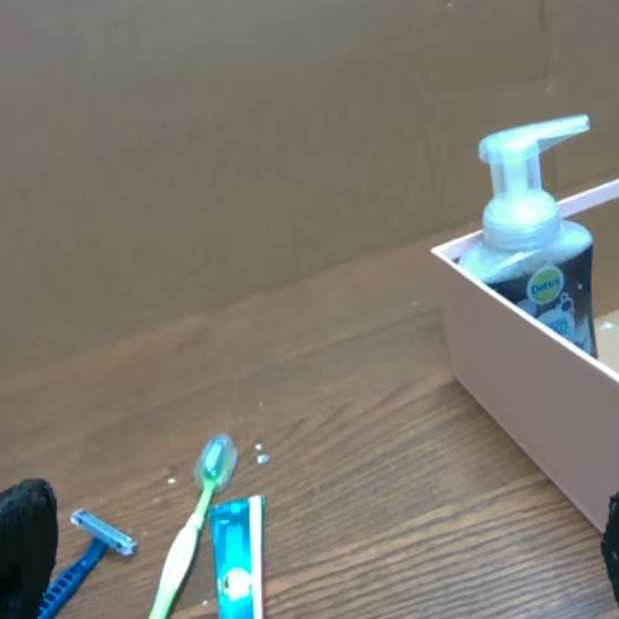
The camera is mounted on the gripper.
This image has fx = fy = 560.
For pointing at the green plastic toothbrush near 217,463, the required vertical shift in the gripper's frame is down.
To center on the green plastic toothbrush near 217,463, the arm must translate left.
